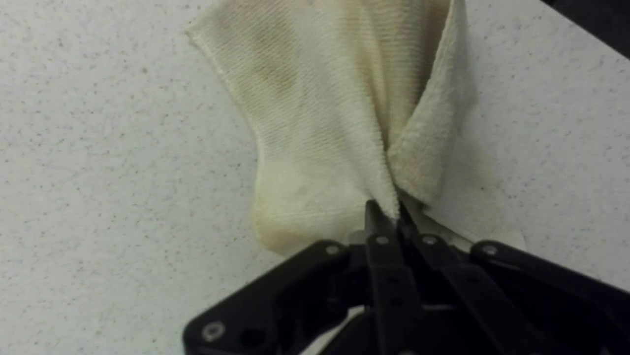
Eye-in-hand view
1. Between the point at (x=577, y=59) and the point at (x=28, y=290), which is further from where the shot was taken?
My answer is the point at (x=28, y=290).
2. Given 20 centimetres, is the point at (x=152, y=261) nearer the camera than that? Write 1 for yes and 0 for no.
0
3. depth of the point at (x=184, y=53)
I'd say 21.1 centimetres.
